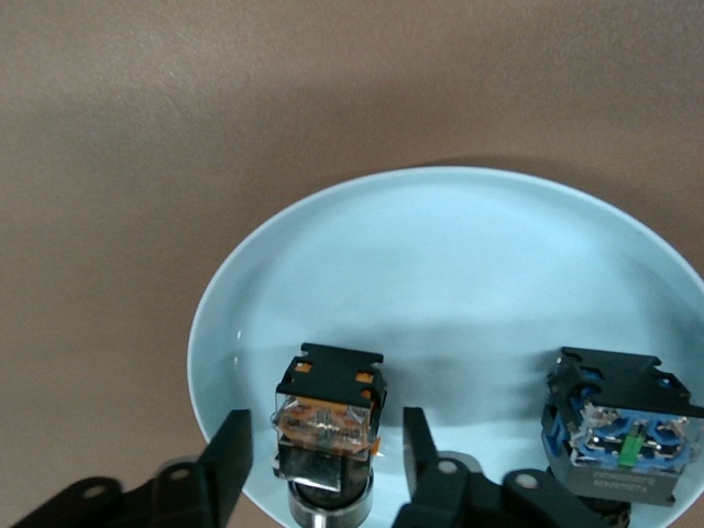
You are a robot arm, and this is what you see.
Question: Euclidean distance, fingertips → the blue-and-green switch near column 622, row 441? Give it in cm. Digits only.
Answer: 9.9

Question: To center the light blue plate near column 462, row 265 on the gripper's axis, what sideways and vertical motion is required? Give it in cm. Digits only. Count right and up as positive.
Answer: [4.6, 6.5]

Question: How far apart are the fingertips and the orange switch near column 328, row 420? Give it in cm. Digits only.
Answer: 2.5

